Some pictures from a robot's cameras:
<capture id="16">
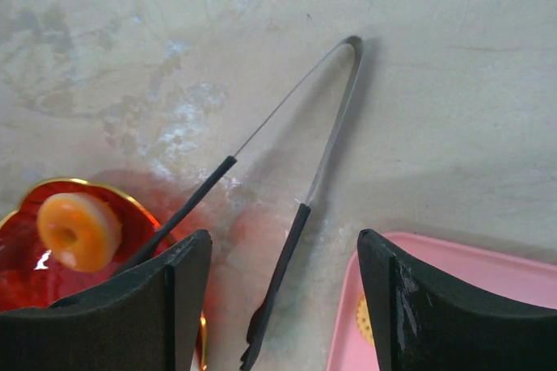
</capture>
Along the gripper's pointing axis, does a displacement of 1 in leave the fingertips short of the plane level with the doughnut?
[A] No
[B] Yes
B
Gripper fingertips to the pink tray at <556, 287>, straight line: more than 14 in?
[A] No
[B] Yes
A
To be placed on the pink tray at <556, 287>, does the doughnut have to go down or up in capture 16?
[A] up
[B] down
B
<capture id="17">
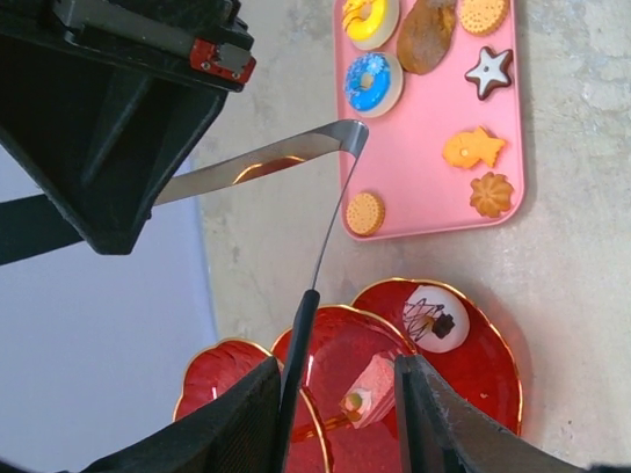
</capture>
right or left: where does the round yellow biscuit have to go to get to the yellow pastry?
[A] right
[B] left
A
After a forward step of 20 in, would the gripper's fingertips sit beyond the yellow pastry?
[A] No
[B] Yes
B
